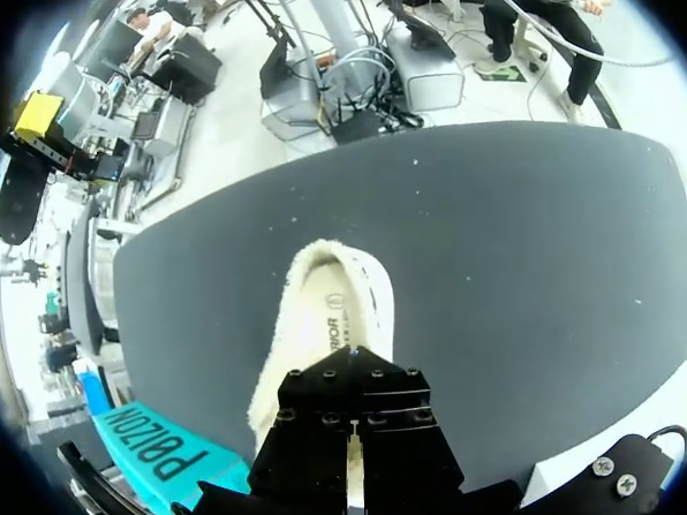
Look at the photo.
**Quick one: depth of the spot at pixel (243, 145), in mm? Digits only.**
1197

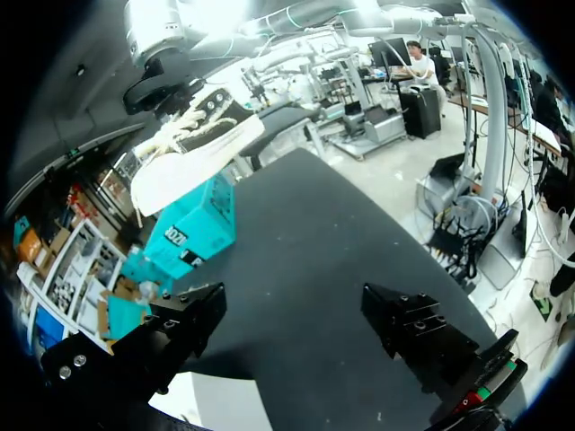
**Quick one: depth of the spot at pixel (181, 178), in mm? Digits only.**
169

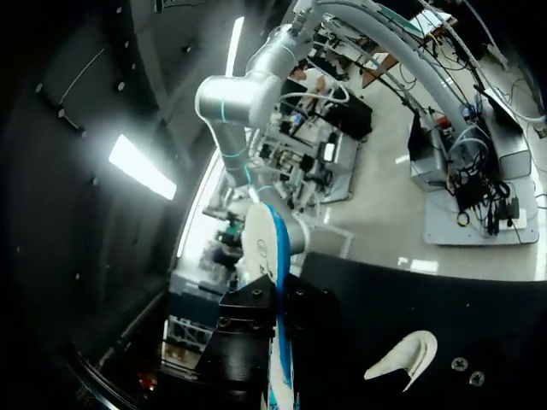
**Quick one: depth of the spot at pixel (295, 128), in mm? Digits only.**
2209

